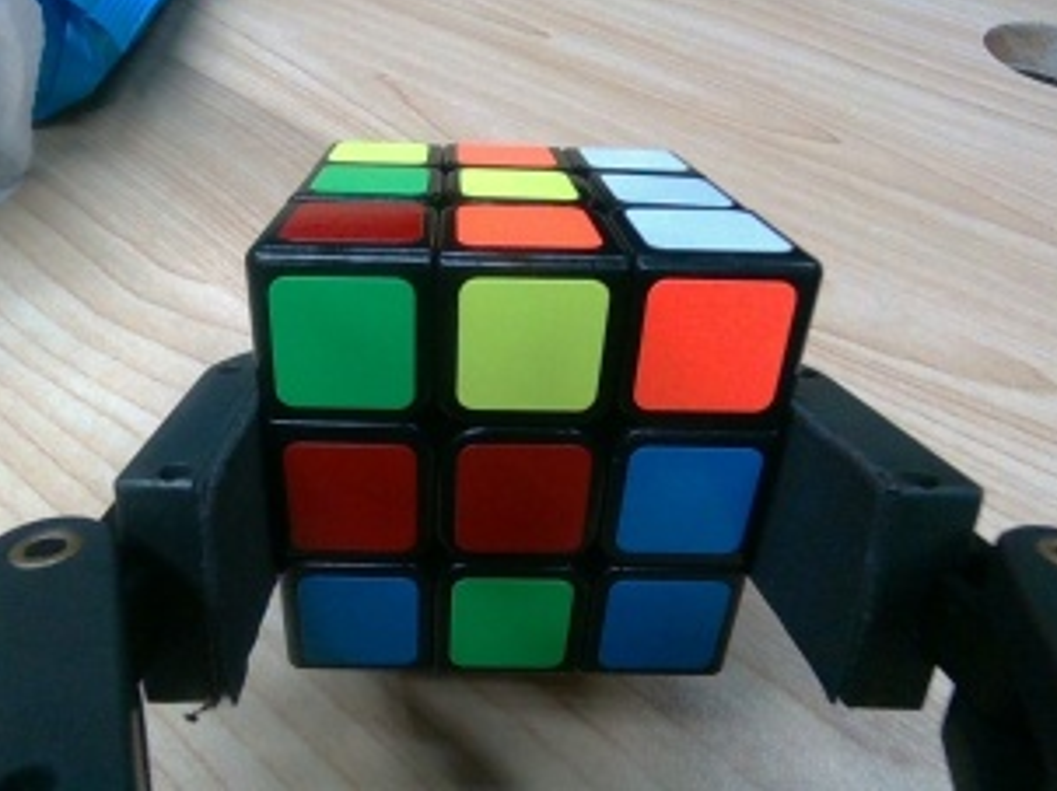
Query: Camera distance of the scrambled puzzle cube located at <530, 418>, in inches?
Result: 3.1 in from the camera.
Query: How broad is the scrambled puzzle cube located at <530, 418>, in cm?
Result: Around 5.6 cm across.
